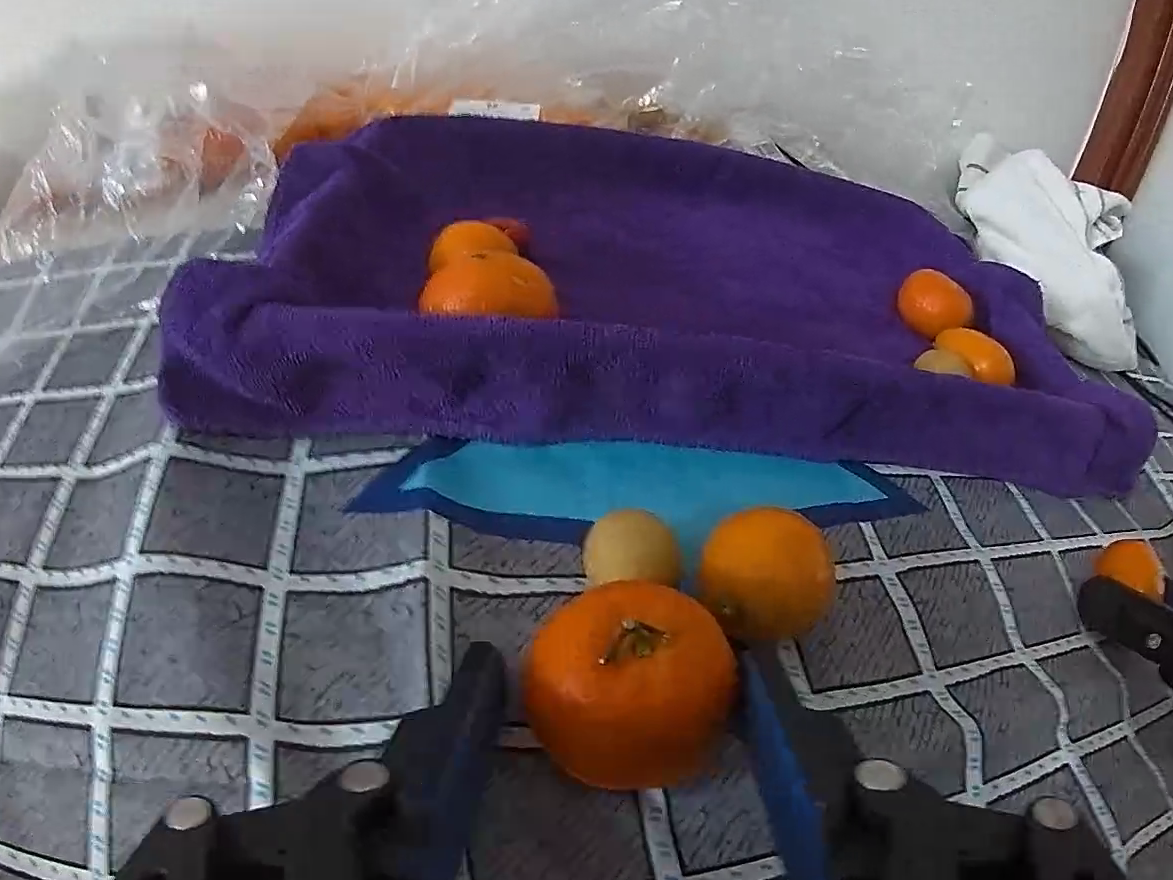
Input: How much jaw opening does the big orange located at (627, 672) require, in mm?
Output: 39
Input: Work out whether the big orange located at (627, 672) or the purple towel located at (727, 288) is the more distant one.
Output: purple towel
